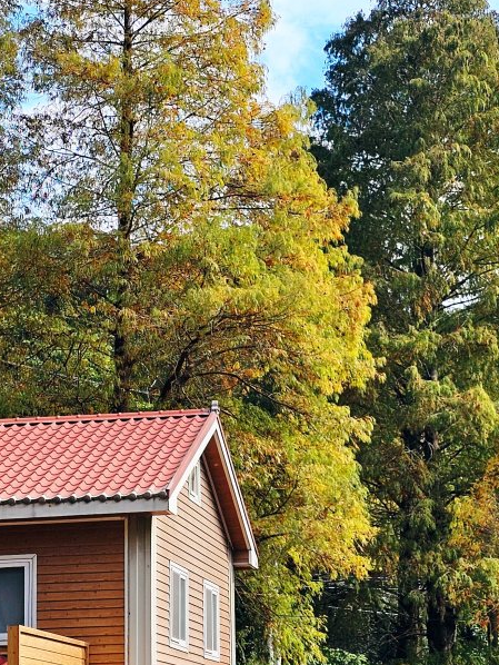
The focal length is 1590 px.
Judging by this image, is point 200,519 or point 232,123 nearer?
point 200,519

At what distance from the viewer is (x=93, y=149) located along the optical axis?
29.4 meters

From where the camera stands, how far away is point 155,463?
21557 millimetres

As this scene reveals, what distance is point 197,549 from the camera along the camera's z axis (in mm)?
24195

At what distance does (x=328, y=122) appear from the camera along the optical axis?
37.1 meters

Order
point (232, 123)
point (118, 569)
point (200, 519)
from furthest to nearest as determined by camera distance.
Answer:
point (232, 123) > point (200, 519) > point (118, 569)

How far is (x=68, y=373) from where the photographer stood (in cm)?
3026

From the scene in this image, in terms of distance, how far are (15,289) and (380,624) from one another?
1270 centimetres

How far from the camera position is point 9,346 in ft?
101

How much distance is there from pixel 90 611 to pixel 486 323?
603 inches

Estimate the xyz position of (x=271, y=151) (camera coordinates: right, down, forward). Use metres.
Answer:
(0.41, -3.36, 29.63)

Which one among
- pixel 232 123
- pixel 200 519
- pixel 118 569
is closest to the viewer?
pixel 118 569

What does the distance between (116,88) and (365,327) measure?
7212mm

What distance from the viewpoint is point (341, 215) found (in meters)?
30.4

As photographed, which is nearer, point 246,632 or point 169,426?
point 169,426

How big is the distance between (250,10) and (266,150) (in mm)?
2892

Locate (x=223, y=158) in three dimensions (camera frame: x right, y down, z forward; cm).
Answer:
(-47, -319, 2924)

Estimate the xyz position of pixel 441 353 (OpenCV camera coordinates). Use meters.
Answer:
(4.05, 0.43, 33.54)

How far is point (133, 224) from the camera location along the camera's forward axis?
29079 mm

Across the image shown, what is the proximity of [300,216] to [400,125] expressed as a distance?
263 inches

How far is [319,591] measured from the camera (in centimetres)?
3141

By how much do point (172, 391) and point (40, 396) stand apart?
108 inches

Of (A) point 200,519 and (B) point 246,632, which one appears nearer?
(A) point 200,519
